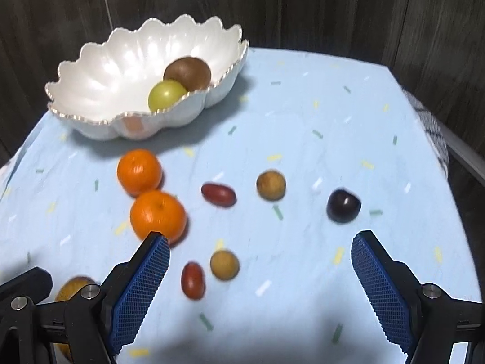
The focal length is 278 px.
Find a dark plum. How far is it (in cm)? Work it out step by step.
Position in the image: (344, 204)
Edges: (336, 222), (350, 192)
Size in pixels = √((350 - 336)² + (222 - 192)²) = 33 px
Real size ≈ 2.8 cm
Depth = focal length · real size / size in pixels = 278 · 2.8 / 33 = 23.6 cm
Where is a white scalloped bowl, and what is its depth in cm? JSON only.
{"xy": [108, 84], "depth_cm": 38.2}
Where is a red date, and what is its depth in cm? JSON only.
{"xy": [192, 279], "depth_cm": 18.6}
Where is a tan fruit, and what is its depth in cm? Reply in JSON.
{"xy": [225, 265], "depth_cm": 19.2}
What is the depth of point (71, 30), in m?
0.454
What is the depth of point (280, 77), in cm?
39.9
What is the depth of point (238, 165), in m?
0.281
